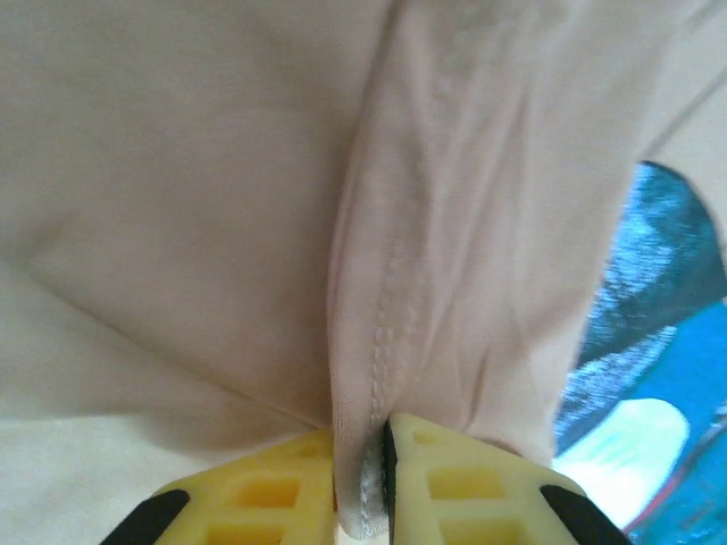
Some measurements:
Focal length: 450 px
quick q: the orange t-shirt located at (206, 204) farther from cam than pixel (214, 460)? Reply YES or NO. Answer: NO
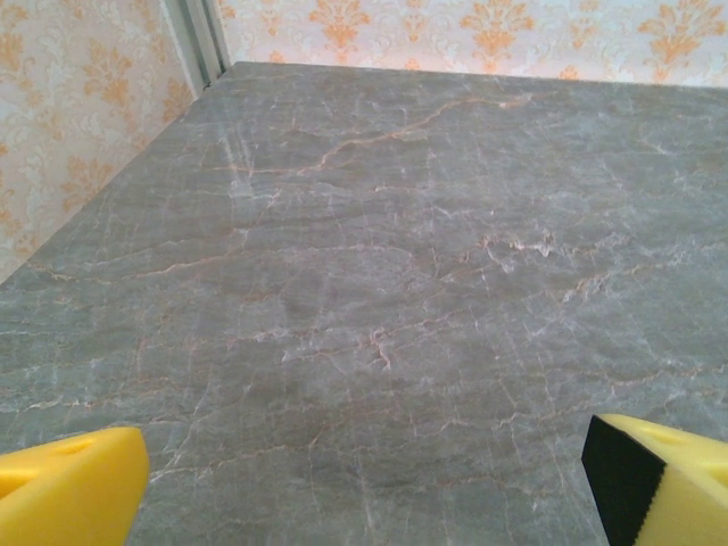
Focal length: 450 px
quick q: pixel (702, 415) farther from cam than the table located at (398, 284)? Reply YES or NO. Answer: NO
